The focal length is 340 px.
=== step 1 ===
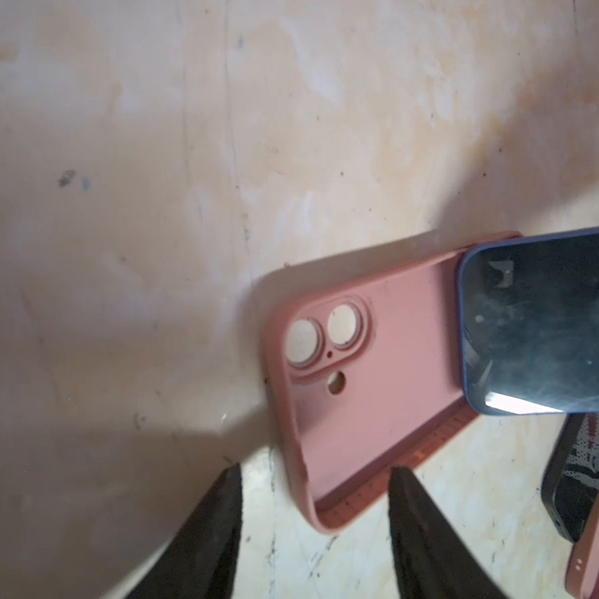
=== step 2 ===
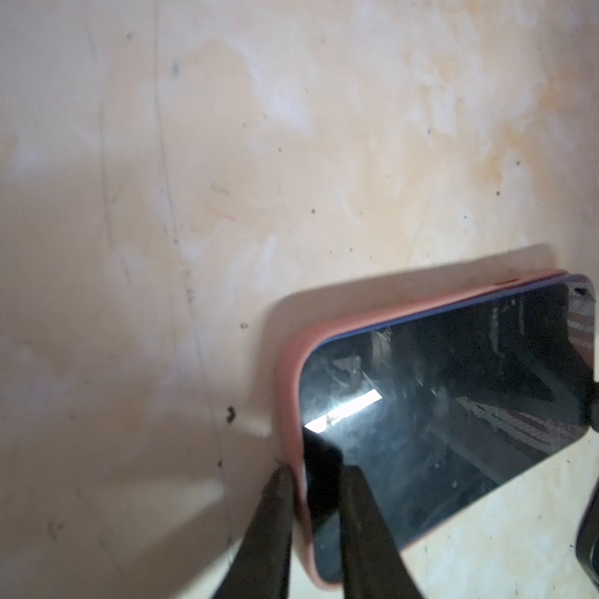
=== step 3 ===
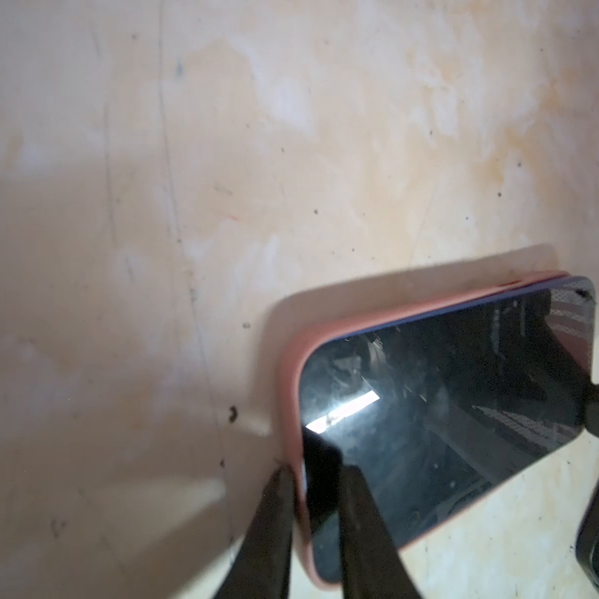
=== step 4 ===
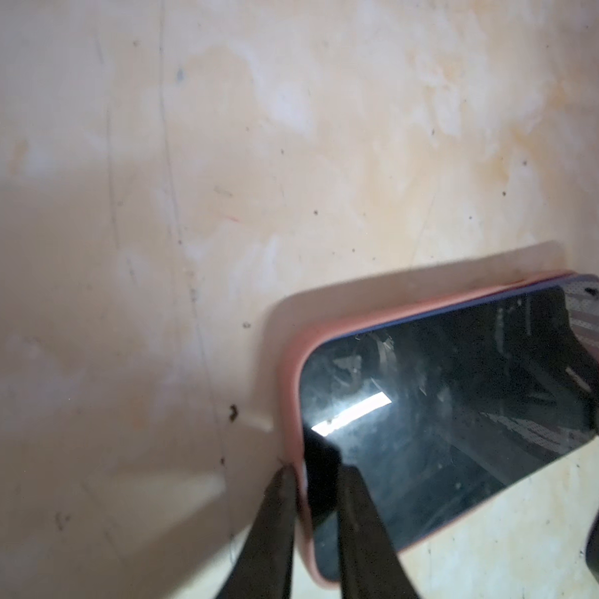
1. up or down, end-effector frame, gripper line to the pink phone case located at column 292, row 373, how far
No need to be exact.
You need 3 centimeters up.
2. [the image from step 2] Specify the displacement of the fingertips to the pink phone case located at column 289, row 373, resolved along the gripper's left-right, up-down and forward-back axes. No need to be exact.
Head 1 centimeter to the left, 3 centimeters up and 1 centimeter forward.
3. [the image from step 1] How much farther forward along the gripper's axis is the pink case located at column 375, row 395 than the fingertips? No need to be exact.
Roughly 4 centimeters ahead of the tips.
